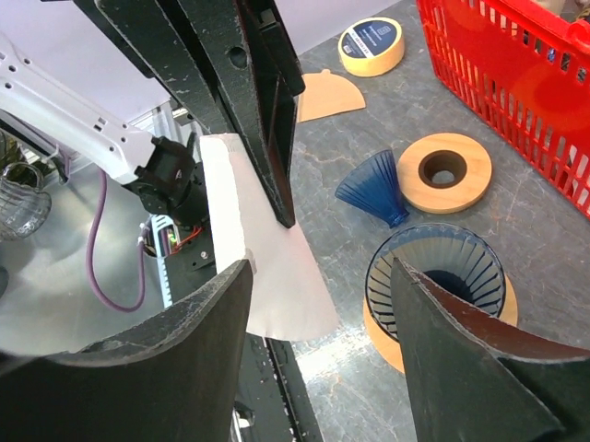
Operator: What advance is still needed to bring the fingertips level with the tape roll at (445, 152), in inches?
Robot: Approximately 12.7in.
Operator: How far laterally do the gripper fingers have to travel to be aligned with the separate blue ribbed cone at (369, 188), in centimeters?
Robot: 5.8cm right.
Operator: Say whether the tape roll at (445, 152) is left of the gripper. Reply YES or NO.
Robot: NO.
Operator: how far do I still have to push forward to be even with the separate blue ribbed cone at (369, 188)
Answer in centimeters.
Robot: Approximately 26.1cm.
